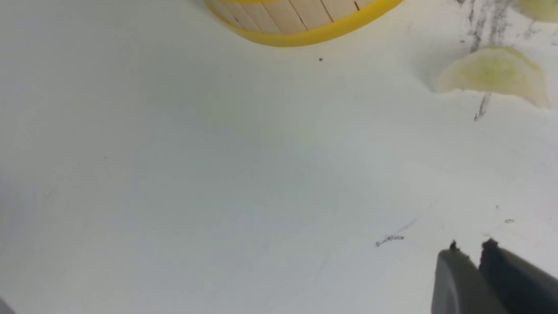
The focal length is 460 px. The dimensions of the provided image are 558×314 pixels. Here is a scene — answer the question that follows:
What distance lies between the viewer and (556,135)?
250 mm

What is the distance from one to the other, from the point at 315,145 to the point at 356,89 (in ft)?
0.156

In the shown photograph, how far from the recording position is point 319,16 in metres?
0.321

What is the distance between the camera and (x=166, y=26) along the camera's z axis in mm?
444

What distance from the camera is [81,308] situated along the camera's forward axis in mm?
370

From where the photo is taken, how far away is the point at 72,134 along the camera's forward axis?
0.453m

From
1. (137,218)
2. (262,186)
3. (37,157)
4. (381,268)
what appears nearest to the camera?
(381,268)

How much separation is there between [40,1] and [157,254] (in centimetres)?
39.8

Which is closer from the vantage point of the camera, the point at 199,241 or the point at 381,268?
the point at 381,268

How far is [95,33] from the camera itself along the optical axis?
495mm

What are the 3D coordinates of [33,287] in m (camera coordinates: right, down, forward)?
(-0.212, 0.113, 0.404)

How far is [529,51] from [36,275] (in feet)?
1.366

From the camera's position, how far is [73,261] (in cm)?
39.2

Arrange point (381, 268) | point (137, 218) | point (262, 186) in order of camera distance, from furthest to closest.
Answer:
point (137, 218)
point (262, 186)
point (381, 268)

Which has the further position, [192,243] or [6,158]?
[6,158]

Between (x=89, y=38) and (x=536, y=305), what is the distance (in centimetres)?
50.4

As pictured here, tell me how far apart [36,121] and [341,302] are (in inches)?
14.96

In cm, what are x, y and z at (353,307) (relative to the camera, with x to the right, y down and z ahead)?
(4.3, 8.8, 26.9)

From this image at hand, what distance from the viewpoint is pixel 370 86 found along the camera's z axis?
31.6 cm

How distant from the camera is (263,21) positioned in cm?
33.9

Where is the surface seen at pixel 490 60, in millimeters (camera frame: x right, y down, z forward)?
(116, -53, 257)

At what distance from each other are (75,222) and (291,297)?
0.221 meters

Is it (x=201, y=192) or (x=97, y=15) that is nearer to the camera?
(x=201, y=192)
